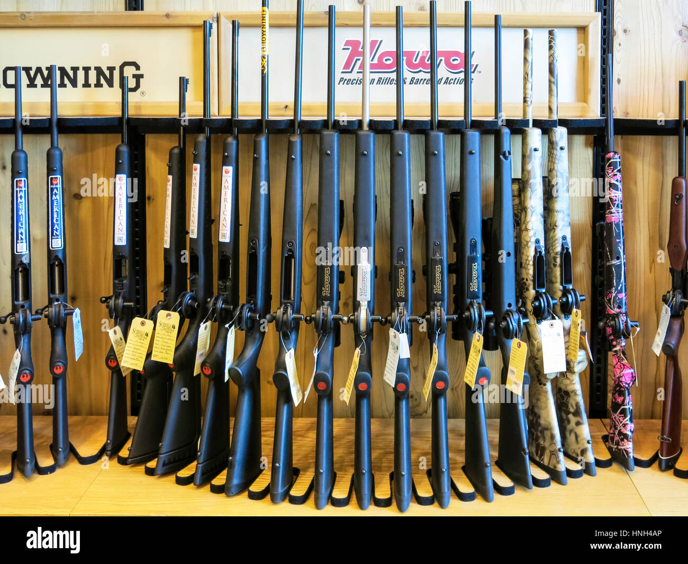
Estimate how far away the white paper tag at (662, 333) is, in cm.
161.7
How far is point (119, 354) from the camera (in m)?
1.640
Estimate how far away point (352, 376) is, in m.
1.464
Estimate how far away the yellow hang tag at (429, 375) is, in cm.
145.6
